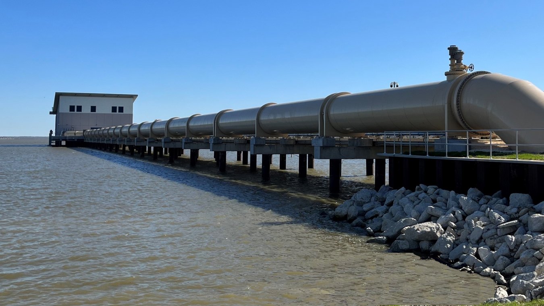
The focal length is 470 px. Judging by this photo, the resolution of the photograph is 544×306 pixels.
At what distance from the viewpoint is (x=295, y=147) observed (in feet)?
104

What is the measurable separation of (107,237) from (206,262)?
4381 millimetres

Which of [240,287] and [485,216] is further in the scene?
[485,216]

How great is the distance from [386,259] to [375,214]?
15.2 feet

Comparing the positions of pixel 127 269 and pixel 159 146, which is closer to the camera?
pixel 127 269

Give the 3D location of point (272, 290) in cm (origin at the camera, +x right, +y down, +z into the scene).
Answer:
(1, 292, 993)

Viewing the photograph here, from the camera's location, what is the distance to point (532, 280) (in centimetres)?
873

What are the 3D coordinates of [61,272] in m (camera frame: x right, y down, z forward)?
(-5.02, 2.84, 11.09)

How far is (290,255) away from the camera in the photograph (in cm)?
1248

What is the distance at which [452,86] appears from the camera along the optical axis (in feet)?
62.5

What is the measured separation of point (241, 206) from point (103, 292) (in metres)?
11.3

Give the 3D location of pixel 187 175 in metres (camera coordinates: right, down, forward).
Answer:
(-6.80, 1.79, 37.38)

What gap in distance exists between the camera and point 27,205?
2142 centimetres

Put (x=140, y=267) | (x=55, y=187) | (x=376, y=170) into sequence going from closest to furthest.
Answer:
(x=140, y=267), (x=376, y=170), (x=55, y=187)

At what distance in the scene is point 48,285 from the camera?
10.2 m

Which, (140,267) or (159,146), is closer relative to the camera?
(140,267)

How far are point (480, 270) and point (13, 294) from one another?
33.4 ft

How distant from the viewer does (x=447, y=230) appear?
41.5 feet

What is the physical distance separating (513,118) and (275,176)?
21.9 meters

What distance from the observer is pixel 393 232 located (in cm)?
1380

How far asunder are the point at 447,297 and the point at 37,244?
37.1ft

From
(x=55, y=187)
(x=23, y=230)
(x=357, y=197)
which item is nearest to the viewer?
(x=23, y=230)

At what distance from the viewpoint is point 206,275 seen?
1093 centimetres
